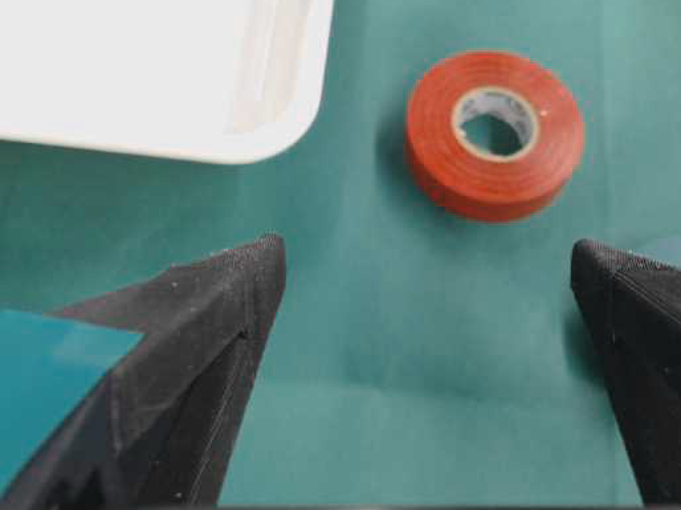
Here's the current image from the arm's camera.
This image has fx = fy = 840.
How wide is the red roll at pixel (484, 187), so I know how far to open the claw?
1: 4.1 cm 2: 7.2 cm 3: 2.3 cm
2: 7.2 cm
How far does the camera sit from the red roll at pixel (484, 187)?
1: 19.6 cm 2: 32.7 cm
2: 32.7 cm
